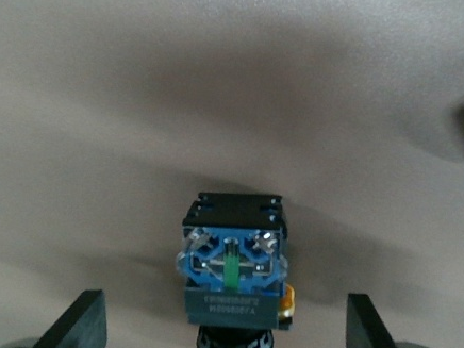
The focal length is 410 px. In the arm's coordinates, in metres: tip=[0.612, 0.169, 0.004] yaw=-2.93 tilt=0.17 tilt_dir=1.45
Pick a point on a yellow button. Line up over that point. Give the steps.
Yellow button: at (234, 320)
Spot straight below the gripper: (229, 302)
Error right in the picture ~ 0.004 m
Error up in the picture ~ 0.008 m (measured in the arm's xy plane; from this camera angle, the point appears below the landing spot)
Picture right, in the arm's axes = (cos(yaw), sin(yaw)) = (cos(-2.93), sin(-2.93)) = (-0.978, -0.210)
Picture up, in the arm's axes = (-sin(yaw), cos(yaw)) = (0.210, -0.978)
Move = error right * picture right + error up * picture up = 0.004 * (-0.978, -0.210) + 0.008 * (0.210, -0.978) = (-0.002, -0.009) m
Target = tip + move = (0.612, 0.169) + (-0.002, -0.009) = (0.610, 0.160) m
Distance to move = sqrt((-0.002)**2 + (-0.009)**2) = 0.009 m
Already lined up (within 0.02 m)? 0.009 < 0.02, so yes
